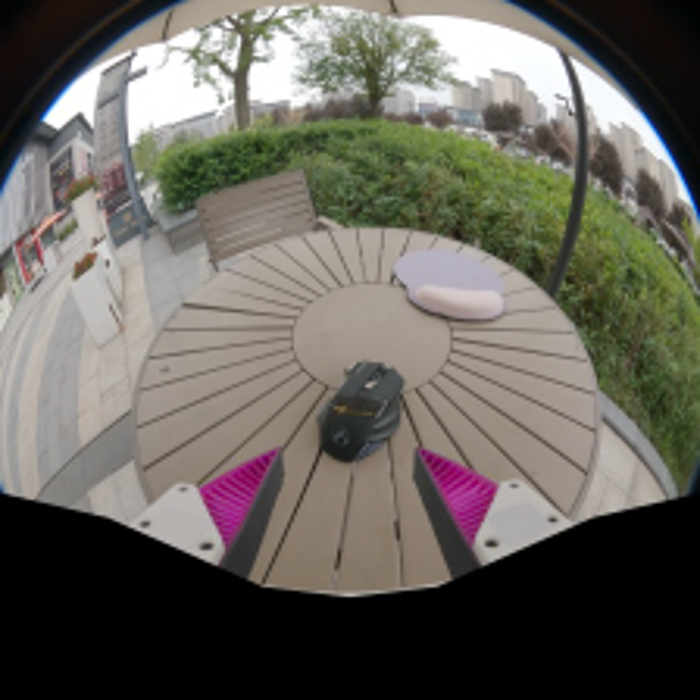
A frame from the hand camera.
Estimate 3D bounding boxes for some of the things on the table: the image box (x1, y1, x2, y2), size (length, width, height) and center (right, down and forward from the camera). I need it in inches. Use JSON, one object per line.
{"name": "black computer mouse", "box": [319, 362, 403, 462], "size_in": [4.7, 2.9, 1.5], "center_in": [0.7, 2.7, 11.8]}

